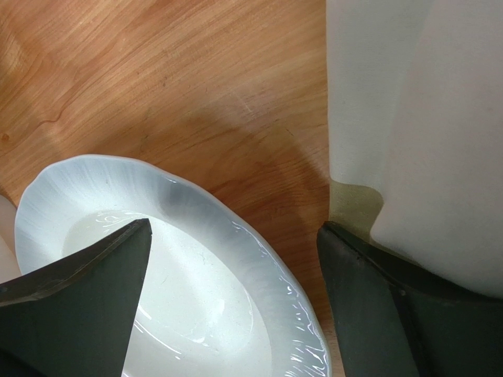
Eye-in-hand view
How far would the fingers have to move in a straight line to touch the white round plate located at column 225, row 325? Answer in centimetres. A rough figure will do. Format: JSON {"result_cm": 10}
